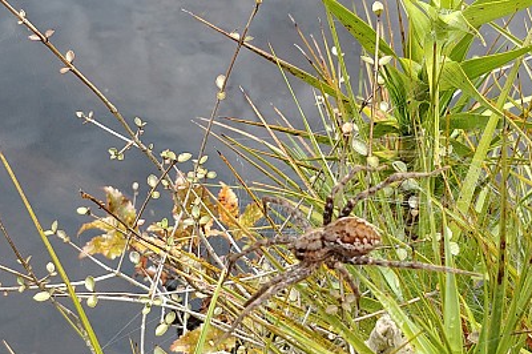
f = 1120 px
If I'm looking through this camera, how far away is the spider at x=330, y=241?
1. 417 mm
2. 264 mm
2
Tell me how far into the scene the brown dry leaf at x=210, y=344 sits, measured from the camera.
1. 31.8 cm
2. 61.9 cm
1
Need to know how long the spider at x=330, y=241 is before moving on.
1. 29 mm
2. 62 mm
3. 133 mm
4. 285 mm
2
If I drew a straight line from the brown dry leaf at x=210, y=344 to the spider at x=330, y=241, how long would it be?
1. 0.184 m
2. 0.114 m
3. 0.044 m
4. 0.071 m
4
